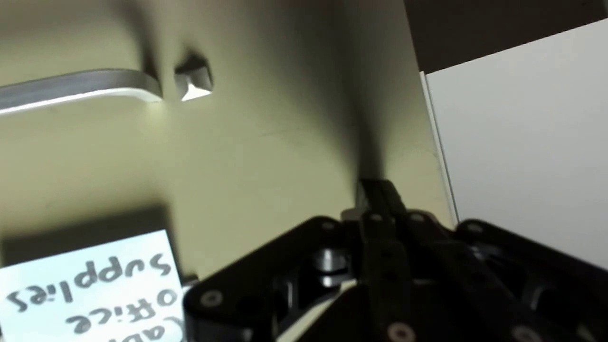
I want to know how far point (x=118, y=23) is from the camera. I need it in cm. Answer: 15.9
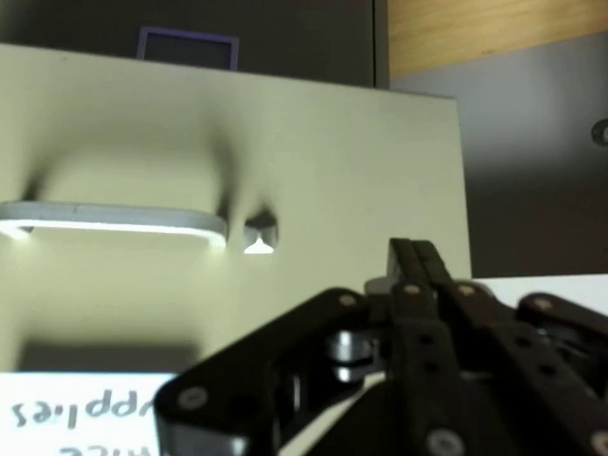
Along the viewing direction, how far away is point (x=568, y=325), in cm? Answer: 10.9
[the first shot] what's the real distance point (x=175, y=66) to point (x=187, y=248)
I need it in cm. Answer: 8.5
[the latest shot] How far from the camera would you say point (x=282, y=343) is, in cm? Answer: 10.5
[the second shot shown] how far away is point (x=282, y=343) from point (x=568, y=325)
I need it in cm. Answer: 6.8
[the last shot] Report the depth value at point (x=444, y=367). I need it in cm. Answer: 8.9
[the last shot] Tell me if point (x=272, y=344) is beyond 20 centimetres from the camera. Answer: no
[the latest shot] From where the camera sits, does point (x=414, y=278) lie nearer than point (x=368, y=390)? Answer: no
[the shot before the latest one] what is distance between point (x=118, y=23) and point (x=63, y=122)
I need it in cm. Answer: 5.1
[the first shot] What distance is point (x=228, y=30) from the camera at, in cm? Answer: 16.4
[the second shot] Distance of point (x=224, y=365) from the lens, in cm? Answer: 9.9
